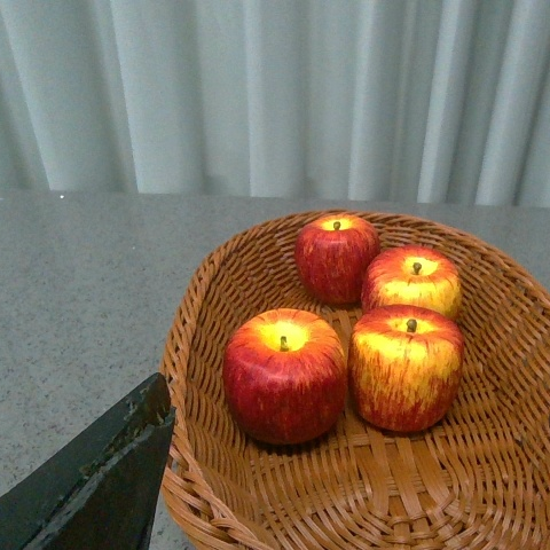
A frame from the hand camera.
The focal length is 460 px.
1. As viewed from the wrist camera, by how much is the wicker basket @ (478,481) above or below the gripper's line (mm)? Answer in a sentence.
Aligning the fingers with the wicker basket, as seen in the wrist camera, takes a vertical move of 141 mm down.
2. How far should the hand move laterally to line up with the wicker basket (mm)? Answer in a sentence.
The sideways correction needed to align the end effector with the wicker basket is 79 mm to the right.
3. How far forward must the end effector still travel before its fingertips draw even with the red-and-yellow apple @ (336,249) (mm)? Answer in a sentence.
Looking down the gripper's axis, the fingertips are behind the red-and-yellow apple @ (336,249) by 232 mm.
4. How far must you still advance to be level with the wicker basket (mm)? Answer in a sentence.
Along the tool axis, the wicker basket sits beyond the tool tip by 77 mm.
